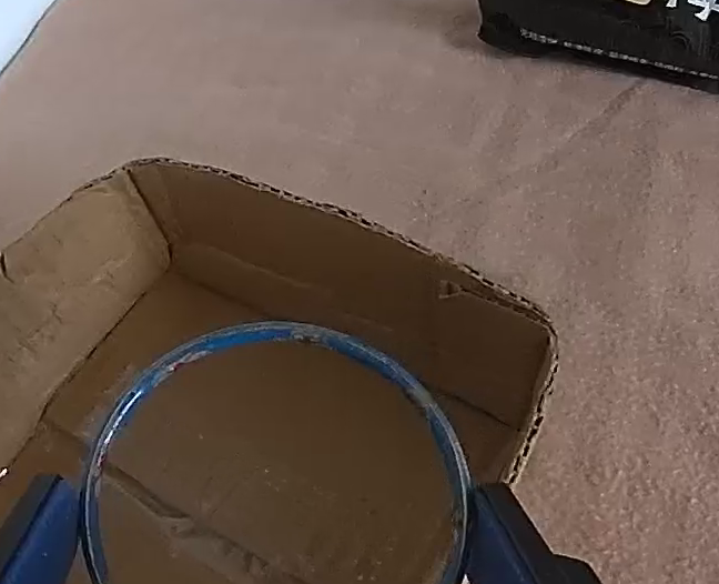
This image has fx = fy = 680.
[INFO] camera range to the point at x=32, y=431: 23 cm
[INFO] camera range to the point at x=706, y=178: 28 cm
[INFO] depth reading for the point at x=8, y=82: 38 cm
[INFO] sensor-to-point at x=307, y=465 distance: 21 cm
[INFO] the point at x=679, y=12 depth estimate: 28 cm
